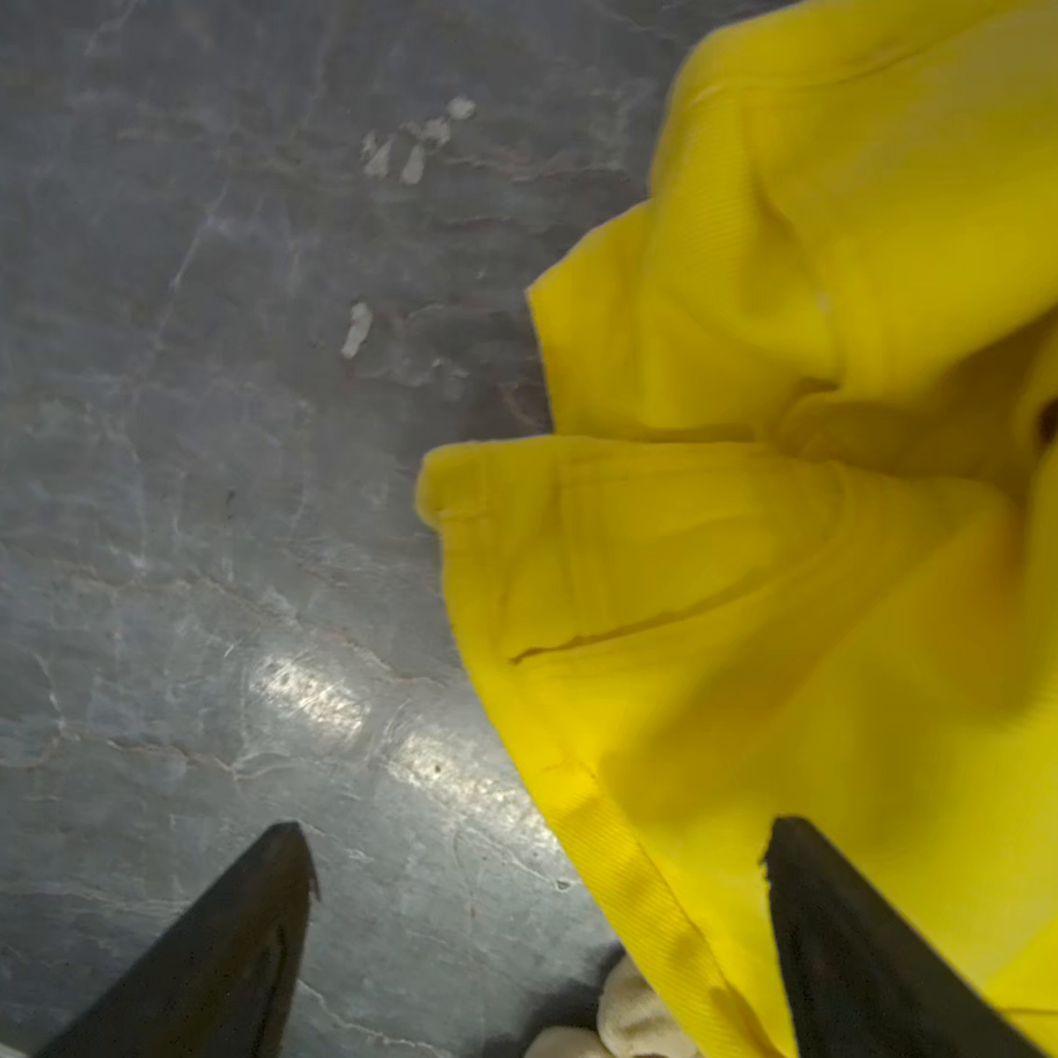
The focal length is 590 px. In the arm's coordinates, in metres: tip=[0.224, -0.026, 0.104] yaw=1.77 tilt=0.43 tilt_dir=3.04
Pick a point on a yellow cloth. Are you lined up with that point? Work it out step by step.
Yellow cloth: pixel (811, 457)
Going straight down, the gripper lands at: (490, 716)
Error right in the picture: about 0.079 m
Error up in the picture: about 0.063 m
Picture right, in the arm's axes = (cos(yaw), sin(yaw)) = (cos(1.77), sin(1.77)) = (-0.198, 0.980)
Picture up, in the arm's axes = (-sin(yaw), cos(yaw)) = (-0.980, -0.198)
Move = error right * picture right + error up * picture up = 0.079 * (-0.198, 0.980) + 0.063 * (-0.980, -0.198) = (-0.077, 0.065) m
New position = tip + move = (0.224, -0.026) + (-0.077, 0.065) = (0.147, 0.039) m
Length of the move = sqrt((-0.077)^2 + 0.065^2) = 0.101 m
Lined up (within 0.02 m)? 0.101 >= 0.02, so no
